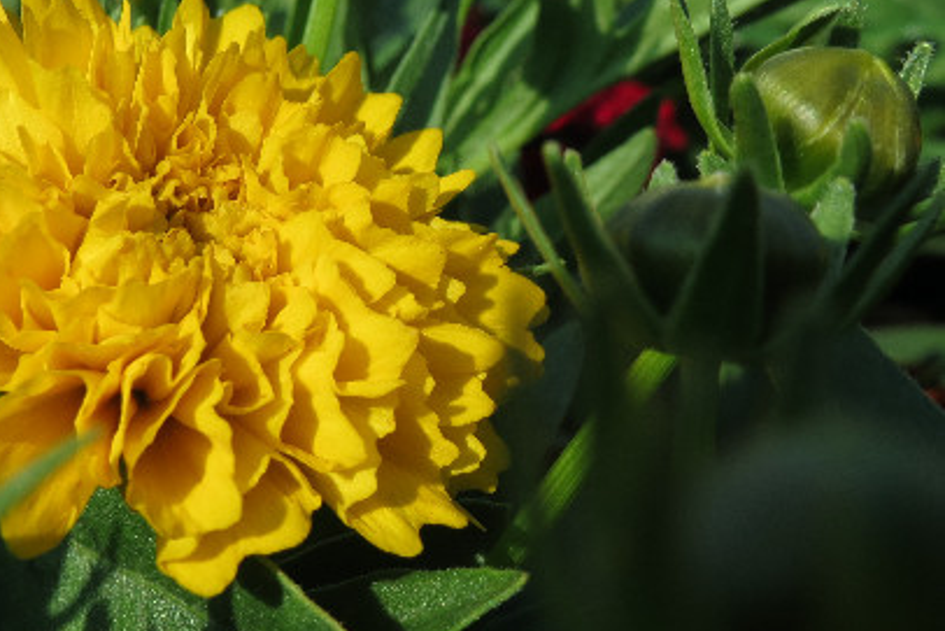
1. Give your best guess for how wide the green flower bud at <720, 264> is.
~14 mm
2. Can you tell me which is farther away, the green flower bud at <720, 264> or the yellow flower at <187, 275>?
the yellow flower
